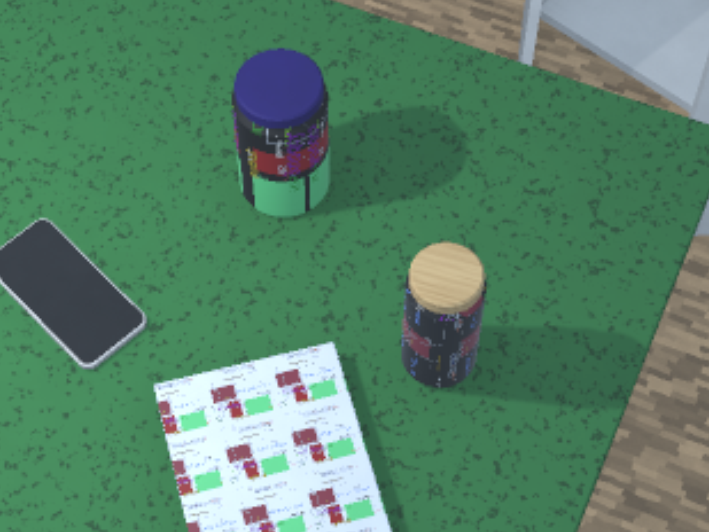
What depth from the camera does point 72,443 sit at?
1345 millimetres

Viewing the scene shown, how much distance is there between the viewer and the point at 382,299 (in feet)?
4.645

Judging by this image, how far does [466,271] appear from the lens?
126.7 centimetres

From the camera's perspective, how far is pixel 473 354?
1.347m

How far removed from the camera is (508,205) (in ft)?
4.805

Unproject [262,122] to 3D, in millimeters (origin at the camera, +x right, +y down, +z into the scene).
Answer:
(-74, -116, 1337)

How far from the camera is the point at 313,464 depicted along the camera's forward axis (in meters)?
1.310

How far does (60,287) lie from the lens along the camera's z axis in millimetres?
1411

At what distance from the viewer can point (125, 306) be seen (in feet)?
4.599

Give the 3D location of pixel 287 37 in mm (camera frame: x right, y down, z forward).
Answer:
(-63, -216, 1559)

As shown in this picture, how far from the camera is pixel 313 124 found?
4.432ft

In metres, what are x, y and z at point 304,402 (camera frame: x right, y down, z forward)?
(-0.041, 0.111, 1.338)

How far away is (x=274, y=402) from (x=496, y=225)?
266 millimetres

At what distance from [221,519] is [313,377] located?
144 millimetres
